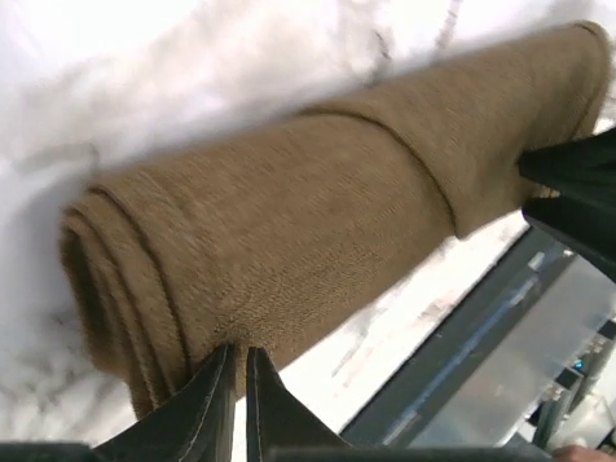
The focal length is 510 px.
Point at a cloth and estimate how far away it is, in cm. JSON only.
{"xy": [254, 238], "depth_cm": 13.4}
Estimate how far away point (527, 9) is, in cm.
20.5
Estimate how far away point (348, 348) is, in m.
0.265
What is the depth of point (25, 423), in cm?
15.0
